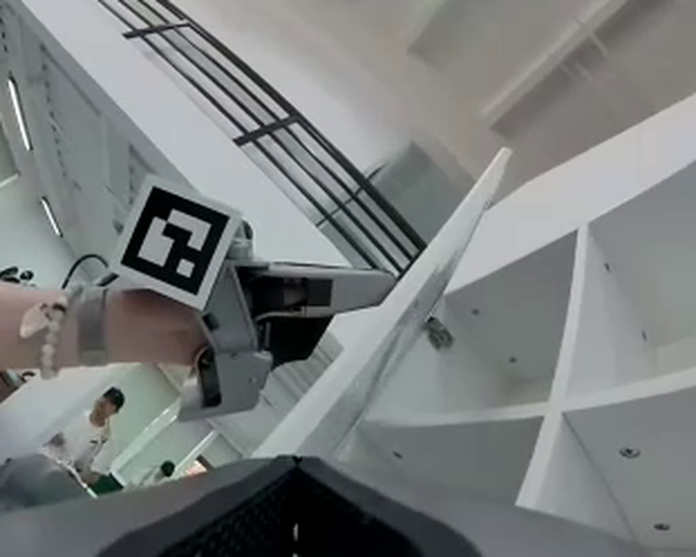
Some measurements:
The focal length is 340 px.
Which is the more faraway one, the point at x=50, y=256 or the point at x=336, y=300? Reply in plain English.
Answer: It's the point at x=50, y=256.
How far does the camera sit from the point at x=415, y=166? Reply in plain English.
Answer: Maybe 3.68 m.
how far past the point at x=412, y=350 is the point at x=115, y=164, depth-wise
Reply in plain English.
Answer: Depth difference is 1.88 m.
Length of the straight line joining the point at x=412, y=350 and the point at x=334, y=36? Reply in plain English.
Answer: approx 4.14 m
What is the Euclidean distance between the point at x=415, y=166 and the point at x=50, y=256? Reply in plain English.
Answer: Around 5.79 m.
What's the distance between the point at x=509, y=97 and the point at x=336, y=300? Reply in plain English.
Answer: It's about 4.36 m.
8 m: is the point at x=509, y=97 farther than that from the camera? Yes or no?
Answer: no
